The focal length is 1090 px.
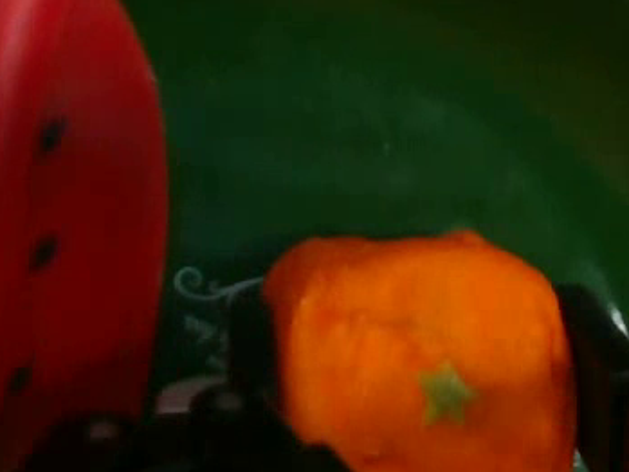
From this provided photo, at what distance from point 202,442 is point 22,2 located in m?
0.060

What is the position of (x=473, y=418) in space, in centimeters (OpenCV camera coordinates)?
(2.4, 2.8, 17.2)

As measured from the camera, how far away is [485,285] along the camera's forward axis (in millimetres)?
178

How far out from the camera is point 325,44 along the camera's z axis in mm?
208

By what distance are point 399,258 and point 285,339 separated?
0.024 m

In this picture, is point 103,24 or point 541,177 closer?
point 103,24

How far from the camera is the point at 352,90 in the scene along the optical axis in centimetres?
21.0

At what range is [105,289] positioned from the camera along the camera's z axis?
6.82 inches

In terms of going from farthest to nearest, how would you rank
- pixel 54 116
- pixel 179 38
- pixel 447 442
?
pixel 179 38 > pixel 447 442 > pixel 54 116

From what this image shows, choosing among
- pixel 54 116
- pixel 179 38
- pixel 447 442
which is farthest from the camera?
pixel 179 38

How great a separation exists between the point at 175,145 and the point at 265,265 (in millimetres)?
29

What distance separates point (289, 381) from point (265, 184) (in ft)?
0.169

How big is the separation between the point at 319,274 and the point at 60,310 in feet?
0.143

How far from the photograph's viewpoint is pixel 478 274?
17.9cm

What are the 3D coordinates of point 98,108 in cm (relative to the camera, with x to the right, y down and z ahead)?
(-3.2, -1.9, 15.9)

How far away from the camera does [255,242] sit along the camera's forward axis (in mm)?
210

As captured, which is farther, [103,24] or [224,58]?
[224,58]

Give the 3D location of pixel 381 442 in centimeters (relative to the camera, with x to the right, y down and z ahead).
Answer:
(1.0, 3.2, 17.0)

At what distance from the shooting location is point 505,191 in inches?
8.44

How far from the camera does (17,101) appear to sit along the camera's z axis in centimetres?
13.6

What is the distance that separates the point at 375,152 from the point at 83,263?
7.0 cm

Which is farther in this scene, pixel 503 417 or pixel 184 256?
pixel 184 256

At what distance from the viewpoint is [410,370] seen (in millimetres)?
172
